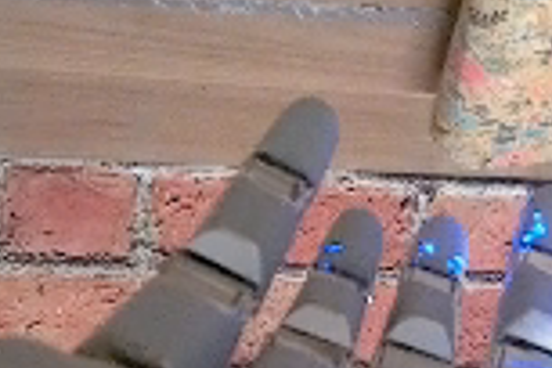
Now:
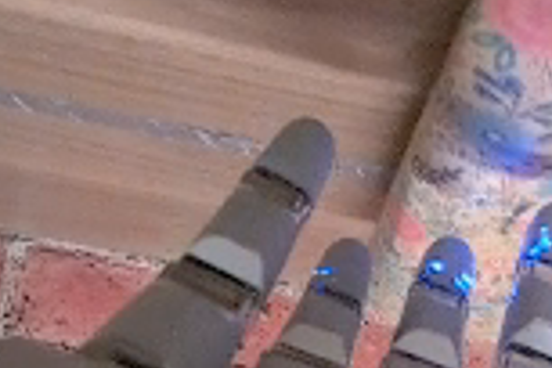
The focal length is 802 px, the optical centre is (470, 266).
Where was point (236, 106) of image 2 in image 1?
out of view
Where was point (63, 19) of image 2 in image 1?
out of view
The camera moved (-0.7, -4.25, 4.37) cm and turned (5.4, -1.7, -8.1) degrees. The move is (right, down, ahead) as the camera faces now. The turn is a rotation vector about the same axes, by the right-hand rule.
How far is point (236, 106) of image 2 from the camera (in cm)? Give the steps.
In image 1: out of view, so can't triangulate
Depth by eye ~ 26.8 cm
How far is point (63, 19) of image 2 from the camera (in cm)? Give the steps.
In image 1: out of view, so can't triangulate
Depth by eye ~ 22.8 cm
